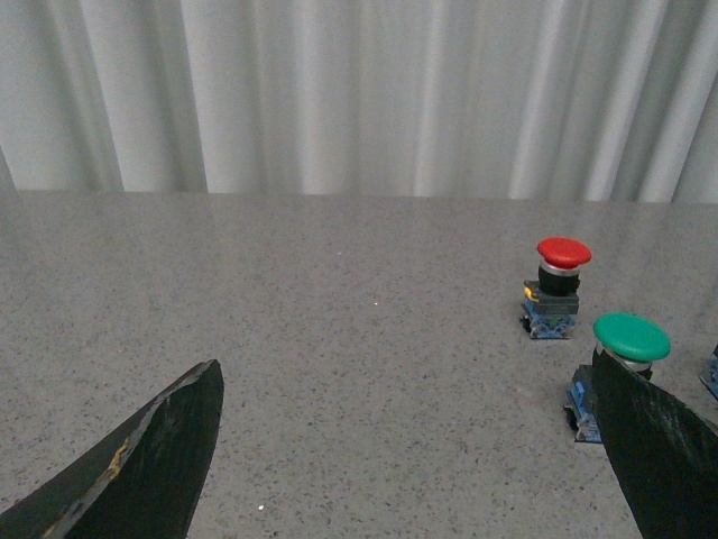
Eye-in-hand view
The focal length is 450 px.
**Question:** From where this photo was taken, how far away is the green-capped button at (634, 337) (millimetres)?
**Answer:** 245

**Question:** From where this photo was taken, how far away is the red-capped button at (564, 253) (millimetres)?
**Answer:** 330

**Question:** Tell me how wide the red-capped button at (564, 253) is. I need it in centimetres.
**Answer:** 3.7

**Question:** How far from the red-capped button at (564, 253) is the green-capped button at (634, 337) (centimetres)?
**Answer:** 9.9

